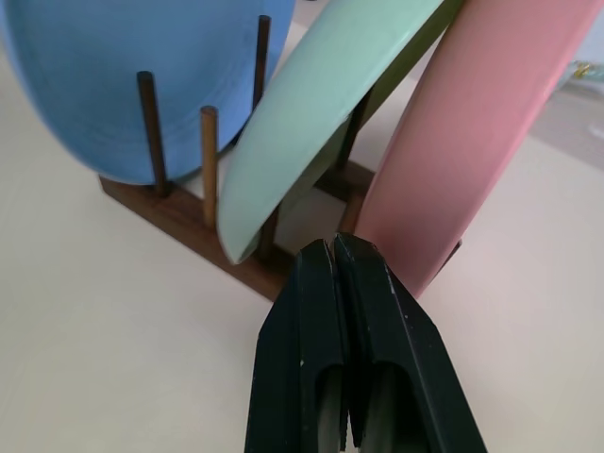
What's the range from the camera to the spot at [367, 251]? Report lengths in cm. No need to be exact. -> 8
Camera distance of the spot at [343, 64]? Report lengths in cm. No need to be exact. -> 8
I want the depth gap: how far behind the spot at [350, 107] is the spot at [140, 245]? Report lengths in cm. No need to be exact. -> 13
